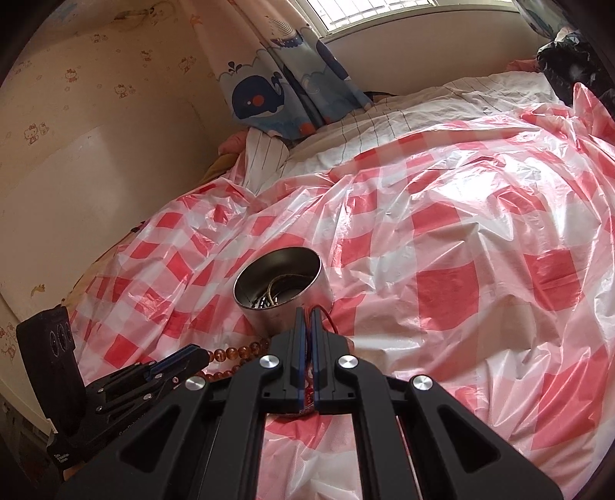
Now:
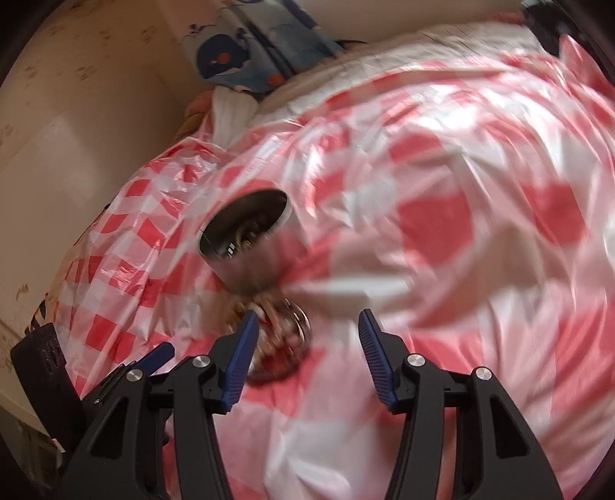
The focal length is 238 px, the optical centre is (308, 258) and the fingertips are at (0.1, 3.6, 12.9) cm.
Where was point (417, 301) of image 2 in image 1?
[426, 360]
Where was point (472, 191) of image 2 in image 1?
[480, 264]
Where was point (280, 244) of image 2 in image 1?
[310, 300]
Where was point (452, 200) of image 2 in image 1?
[463, 270]
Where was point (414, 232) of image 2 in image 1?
[428, 299]
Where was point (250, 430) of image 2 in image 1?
[273, 457]
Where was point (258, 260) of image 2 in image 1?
[288, 313]
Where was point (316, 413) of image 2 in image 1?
[335, 446]
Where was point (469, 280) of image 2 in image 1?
[471, 342]
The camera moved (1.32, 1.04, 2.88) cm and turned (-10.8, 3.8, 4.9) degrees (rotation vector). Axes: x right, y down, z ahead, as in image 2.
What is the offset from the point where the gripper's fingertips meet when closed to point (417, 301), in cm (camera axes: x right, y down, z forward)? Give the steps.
In image 1: (426, 360)
Lens distortion: too large to triangulate
Depth ≈ 13.6 cm
Right of the camera ≈ 6.8 cm
Down from the camera ≈ 2.7 cm
Offset = (right, down, depth) − fingertips = (6.8, 2.7, 13.6) − (0.1, 3.6, 12.9) = (6.7, -0.9, 0.7) cm
Between the fingers? no
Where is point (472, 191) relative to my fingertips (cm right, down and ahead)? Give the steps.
In image 1: (480, 264)
Lens distortion: too large to triangulate
Depth ≈ 13.2 cm
Right of the camera ≈ 11.4 cm
Down from the camera ≈ -4.6 cm
Offset = (right, down, depth) − fingertips = (11.4, -4.6, 13.2) − (0.1, 3.6, 12.9) = (11.3, -8.2, 0.3) cm
Between the fingers? no
